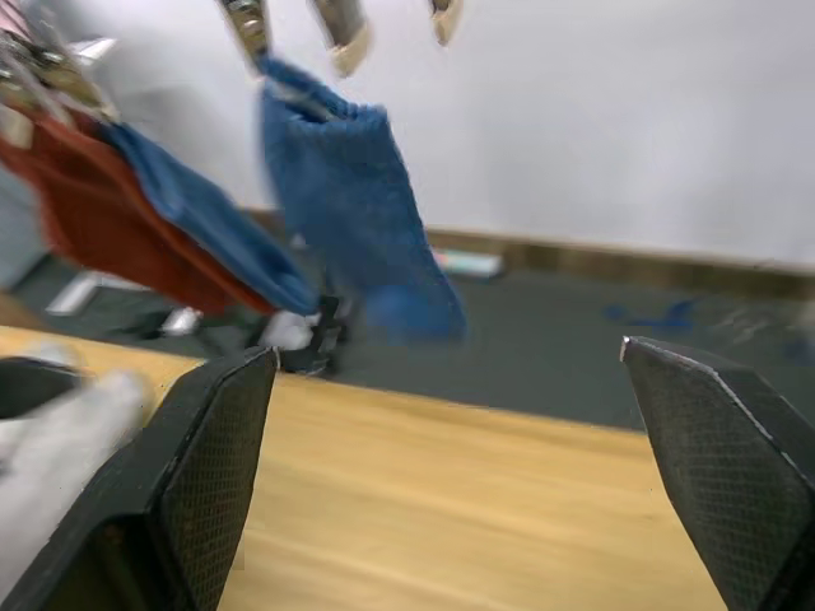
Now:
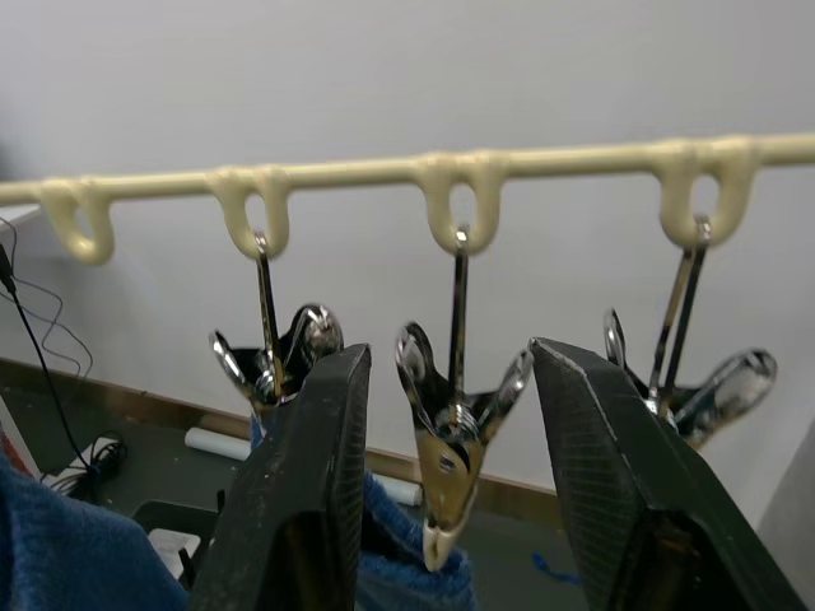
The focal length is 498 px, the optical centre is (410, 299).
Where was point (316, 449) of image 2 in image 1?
on the gripper
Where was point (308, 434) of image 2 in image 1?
on the gripper
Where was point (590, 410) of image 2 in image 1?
on the gripper
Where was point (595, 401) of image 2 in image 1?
on the gripper
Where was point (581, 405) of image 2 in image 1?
on the gripper
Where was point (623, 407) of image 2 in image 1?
on the gripper
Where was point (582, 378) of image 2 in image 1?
on the gripper
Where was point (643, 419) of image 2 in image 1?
on the gripper
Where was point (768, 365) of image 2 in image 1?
out of view
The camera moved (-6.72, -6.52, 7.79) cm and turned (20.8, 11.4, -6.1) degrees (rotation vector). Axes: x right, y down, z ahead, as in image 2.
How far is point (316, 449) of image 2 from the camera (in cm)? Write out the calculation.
In image 1: it moves with the camera, so can't triangulate
Depth by eye: about 6.6 cm
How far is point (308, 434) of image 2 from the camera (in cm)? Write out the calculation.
In image 1: it moves with the camera, so can't triangulate
Depth by eye: about 6.9 cm
